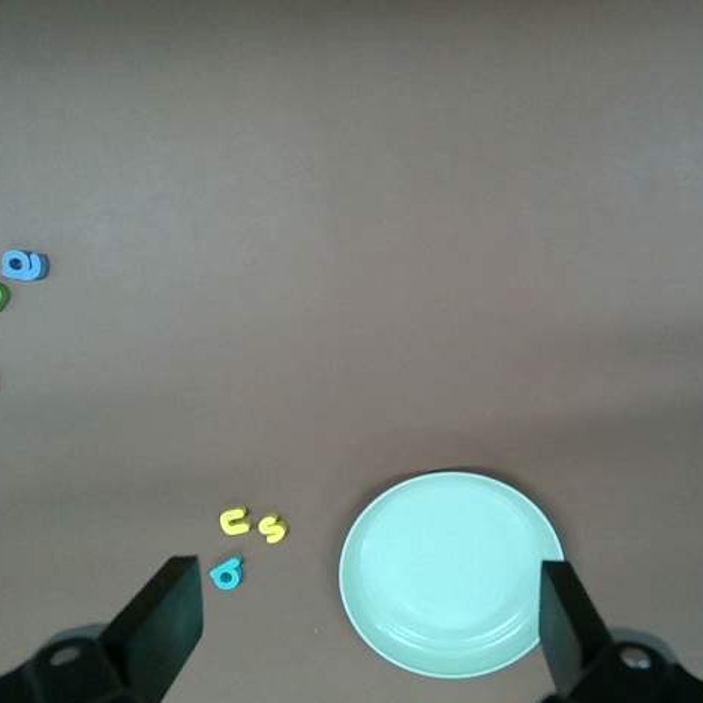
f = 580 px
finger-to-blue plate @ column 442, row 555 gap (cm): 38.2
